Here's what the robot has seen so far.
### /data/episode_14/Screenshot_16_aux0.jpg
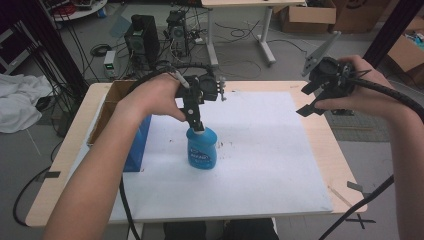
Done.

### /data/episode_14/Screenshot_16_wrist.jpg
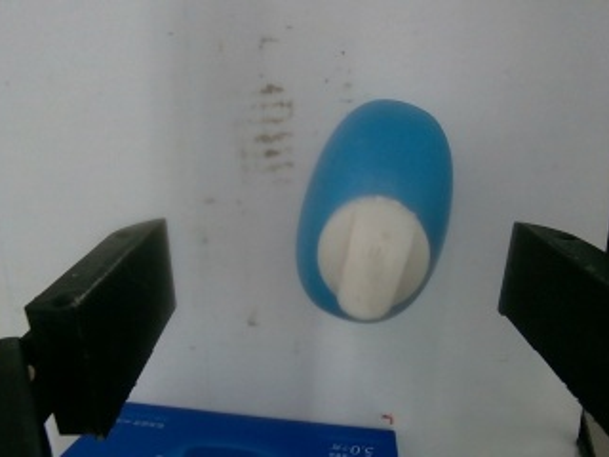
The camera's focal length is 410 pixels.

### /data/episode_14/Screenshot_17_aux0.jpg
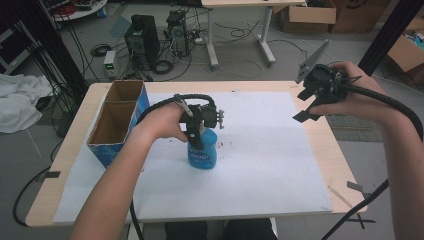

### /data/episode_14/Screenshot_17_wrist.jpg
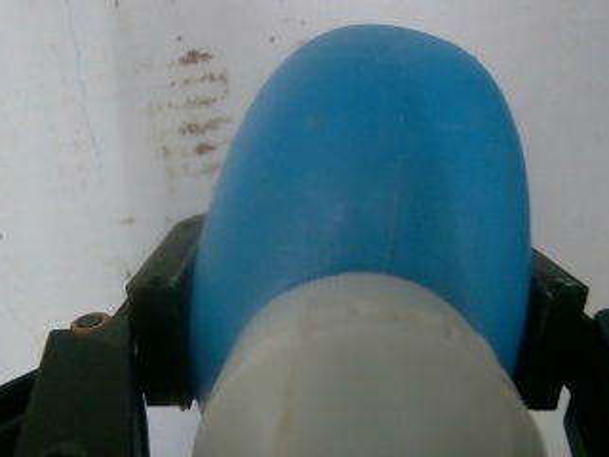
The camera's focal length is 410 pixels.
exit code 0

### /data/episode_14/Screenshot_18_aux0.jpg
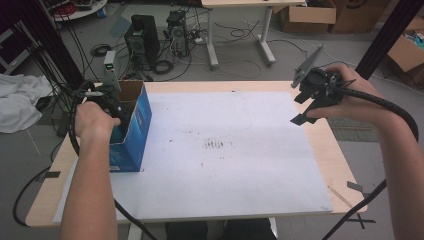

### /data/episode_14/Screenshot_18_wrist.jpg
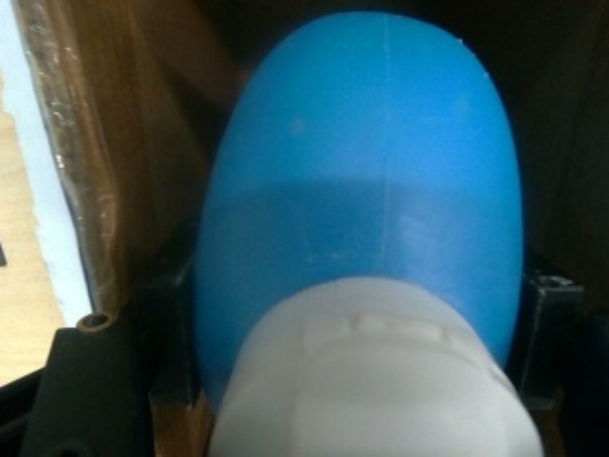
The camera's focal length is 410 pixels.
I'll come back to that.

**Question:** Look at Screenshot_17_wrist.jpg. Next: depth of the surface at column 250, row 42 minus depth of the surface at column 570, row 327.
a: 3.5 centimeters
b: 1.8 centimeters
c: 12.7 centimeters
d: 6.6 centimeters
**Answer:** c

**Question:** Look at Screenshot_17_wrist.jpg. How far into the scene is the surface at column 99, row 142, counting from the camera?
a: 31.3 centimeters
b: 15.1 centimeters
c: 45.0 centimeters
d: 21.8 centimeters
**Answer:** d

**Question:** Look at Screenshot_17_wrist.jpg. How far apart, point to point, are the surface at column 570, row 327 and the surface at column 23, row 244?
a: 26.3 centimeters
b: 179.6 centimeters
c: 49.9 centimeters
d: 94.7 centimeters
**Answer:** a

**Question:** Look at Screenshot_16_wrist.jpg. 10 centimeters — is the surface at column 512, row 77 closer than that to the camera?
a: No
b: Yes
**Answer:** a

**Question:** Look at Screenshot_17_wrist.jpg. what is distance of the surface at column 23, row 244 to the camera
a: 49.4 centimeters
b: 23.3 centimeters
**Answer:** b

